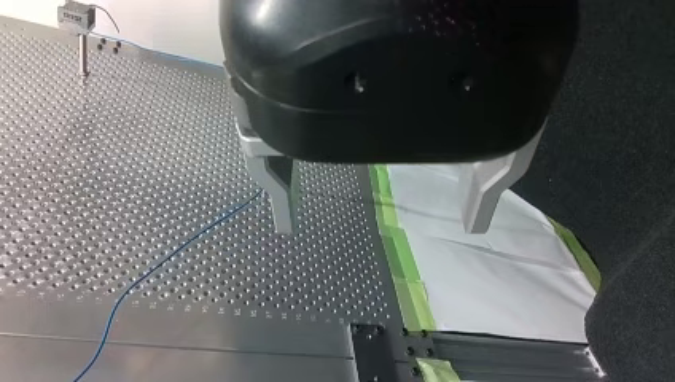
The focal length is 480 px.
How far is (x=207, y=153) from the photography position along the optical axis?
2.746 ft

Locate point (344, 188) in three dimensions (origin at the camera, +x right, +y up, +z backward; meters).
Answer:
(0.003, 0.032, -0.886)

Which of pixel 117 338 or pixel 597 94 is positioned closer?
pixel 117 338

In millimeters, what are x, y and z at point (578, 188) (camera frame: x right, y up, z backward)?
(488, 36, -1007)

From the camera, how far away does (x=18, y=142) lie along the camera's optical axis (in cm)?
71.3

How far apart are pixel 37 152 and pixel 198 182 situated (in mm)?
229

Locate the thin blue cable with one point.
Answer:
(180, 247)

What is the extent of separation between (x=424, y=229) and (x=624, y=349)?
0.36 metres

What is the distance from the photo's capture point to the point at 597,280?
36.71 inches

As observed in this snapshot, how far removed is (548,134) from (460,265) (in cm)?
39.2

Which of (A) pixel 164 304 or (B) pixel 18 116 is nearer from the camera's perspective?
(A) pixel 164 304

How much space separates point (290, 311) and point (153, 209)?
0.825ft

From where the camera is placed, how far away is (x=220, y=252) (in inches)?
26.70

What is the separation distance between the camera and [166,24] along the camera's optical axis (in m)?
1.10

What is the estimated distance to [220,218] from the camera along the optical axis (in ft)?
2.38

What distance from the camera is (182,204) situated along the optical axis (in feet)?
2.38

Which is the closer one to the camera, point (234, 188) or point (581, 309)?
point (234, 188)

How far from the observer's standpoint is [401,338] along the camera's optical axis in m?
0.66
